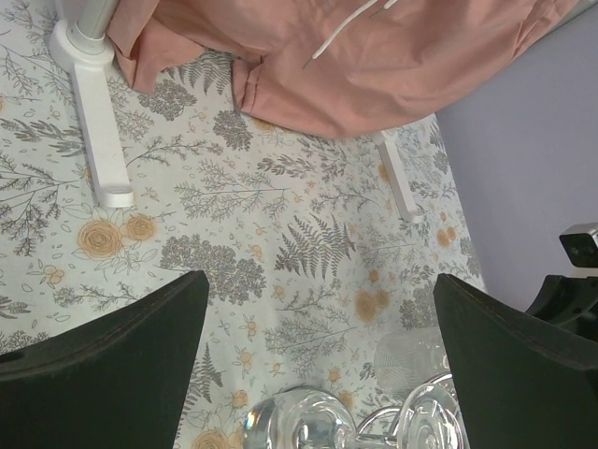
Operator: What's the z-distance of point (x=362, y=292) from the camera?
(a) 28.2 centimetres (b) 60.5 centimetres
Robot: (b)
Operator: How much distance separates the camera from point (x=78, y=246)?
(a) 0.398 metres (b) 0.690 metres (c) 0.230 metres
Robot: (a)
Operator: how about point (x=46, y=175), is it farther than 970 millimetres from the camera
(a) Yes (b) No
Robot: (b)
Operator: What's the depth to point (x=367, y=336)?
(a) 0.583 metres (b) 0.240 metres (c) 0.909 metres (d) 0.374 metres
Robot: (a)
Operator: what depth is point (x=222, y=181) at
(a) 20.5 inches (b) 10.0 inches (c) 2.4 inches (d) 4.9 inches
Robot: (a)
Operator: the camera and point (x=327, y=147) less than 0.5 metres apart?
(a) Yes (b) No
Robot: (b)
